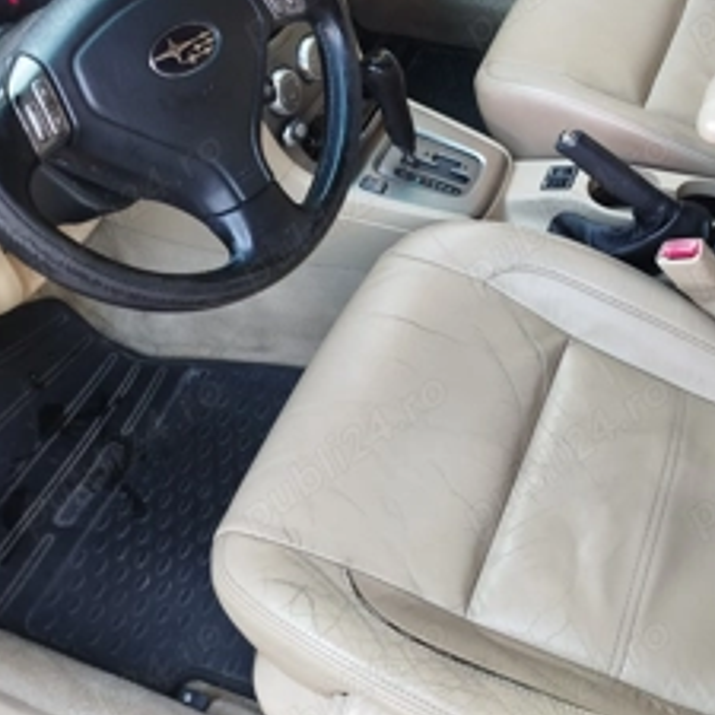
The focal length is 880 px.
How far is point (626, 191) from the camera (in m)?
0.940
